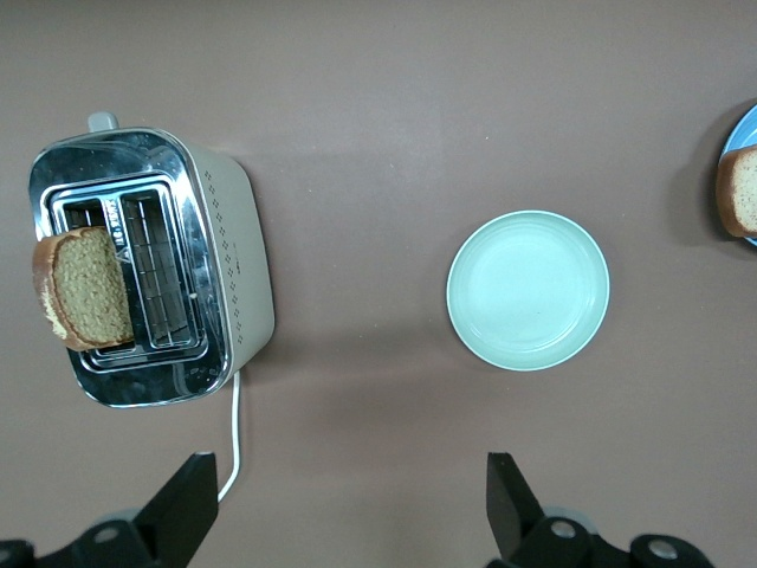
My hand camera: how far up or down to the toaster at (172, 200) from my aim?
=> 11.8 cm up.
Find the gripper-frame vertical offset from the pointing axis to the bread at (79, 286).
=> 4.5 cm up.
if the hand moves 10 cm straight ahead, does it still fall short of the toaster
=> Yes.
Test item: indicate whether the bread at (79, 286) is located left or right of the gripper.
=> Left.
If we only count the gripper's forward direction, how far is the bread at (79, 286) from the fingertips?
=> About 22.3 cm.
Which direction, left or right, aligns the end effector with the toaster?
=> Left.
